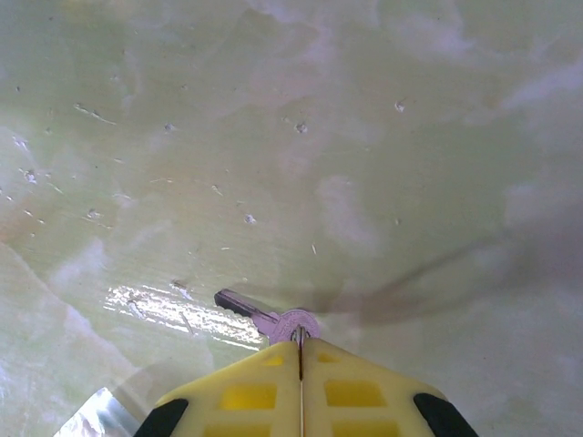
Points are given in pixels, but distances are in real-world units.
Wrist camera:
From the point at (291, 293) to the point at (292, 207) it is 1.0 in.
Looking through the camera, the point at (292, 207) is about 4.2 in away.
The Euclidean distance from the point at (505, 127) to the point at (416, 25) measures 1.5 in.
The point at (416, 25) appears at a camera distance of 3.9 in.
Relative to the camera, the point at (142, 83) sits at a depth of 4.5 in.
From the viewpoint of this photo, the point at (291, 293) is 4.3 in away.
Relative to the camera, the point at (505, 127) sits at a depth of 3.8 in.
Between the point at (142, 83) and the point at (60, 238), the distance is 2.4 in.
